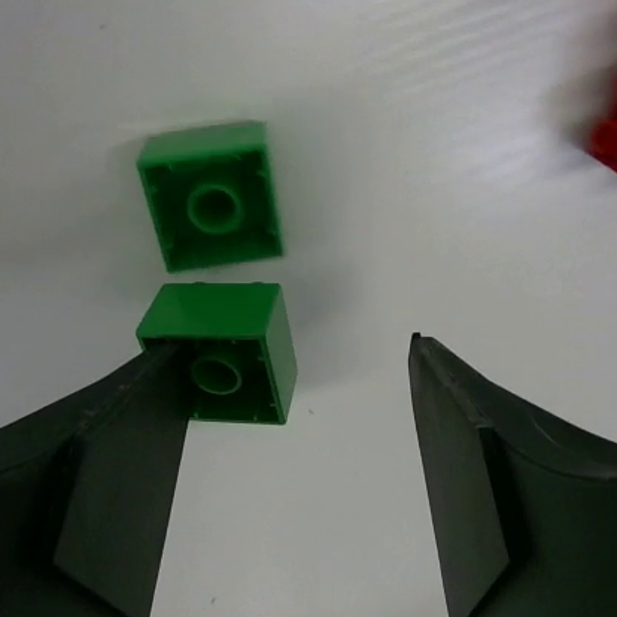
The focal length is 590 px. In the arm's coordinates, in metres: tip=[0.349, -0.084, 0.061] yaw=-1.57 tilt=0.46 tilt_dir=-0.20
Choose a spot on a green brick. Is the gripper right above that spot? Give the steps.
Green brick: at (239, 370)
Where the gripper would land: (290, 271)
Offset right in the image ≈ -0.016 m
Offset up in the image ≈ -0.003 m
Image right, in the arm's axes = (cos(yaw), sin(yaw)) = (cos(-1.57), sin(-1.57)) = (0.001, -1.000)
Image up, in the arm's axes = (-sin(yaw), cos(yaw)) = (1.000, 0.001)
Move = offset right · image right + offset up · image up = -0.016 · (0.001, -1.000) + (-0.003) · (1.000, 0.001) = (-0.003, 0.016) m
Goal = tip + move = (0.349, -0.084) + (-0.003, 0.016) = (0.346, -0.068) m
Distance to move = √((-0.003)² + 0.016²) = 0.016 m
Lined up (within 0.02 m)? 0.016 < 0.02, so yes
